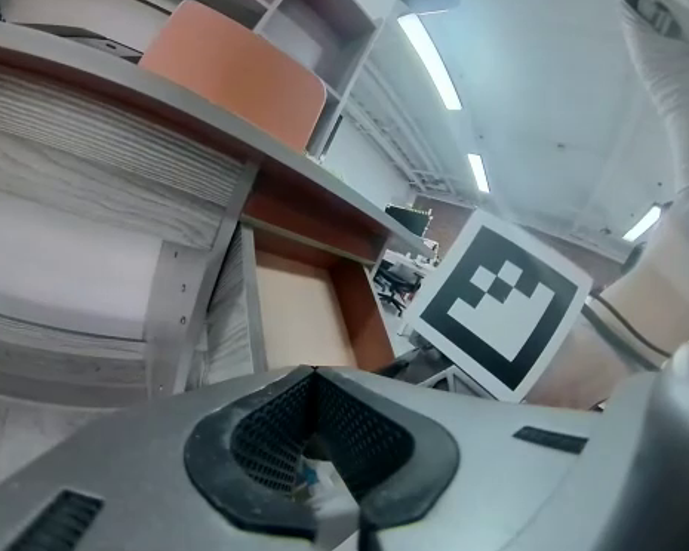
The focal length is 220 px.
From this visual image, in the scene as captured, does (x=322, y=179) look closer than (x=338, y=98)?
Yes

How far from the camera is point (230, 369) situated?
0.14m

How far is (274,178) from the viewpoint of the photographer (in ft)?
0.52

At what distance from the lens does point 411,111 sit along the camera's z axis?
286.6 centimetres

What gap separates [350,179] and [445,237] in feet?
8.51

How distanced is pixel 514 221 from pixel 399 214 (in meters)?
3.39

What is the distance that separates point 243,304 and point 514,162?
14.250ft

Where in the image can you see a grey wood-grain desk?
(48, 141)

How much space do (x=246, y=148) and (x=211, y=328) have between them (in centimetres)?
13.8

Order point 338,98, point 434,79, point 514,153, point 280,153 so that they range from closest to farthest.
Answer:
point 280,153, point 338,98, point 434,79, point 514,153

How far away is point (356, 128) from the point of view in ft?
12.17

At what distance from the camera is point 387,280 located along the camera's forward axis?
3288mm

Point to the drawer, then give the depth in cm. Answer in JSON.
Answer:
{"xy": [300, 311], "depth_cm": 25.8}

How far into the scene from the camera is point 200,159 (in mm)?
115

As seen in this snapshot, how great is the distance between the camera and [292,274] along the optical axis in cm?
27.5

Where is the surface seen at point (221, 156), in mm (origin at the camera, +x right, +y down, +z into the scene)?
(-81, -80, 123)

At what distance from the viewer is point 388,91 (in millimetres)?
2390

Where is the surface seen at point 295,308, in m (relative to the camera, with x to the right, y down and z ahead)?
(-0.056, 0.039, 0.254)

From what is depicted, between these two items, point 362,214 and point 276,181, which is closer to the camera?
point 276,181
